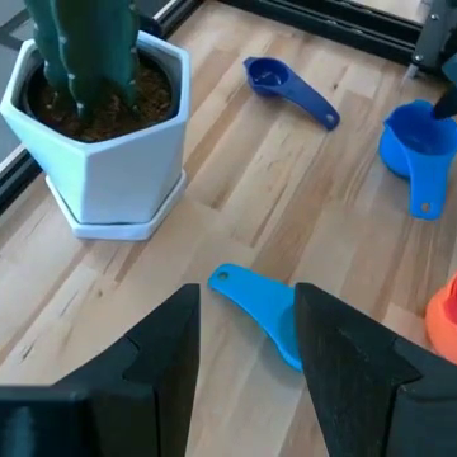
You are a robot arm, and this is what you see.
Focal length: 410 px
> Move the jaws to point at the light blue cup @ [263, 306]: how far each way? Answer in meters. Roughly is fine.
Shift 0.03 m right and 0.12 m down.
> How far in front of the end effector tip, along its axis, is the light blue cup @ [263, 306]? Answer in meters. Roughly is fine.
0.20 m.
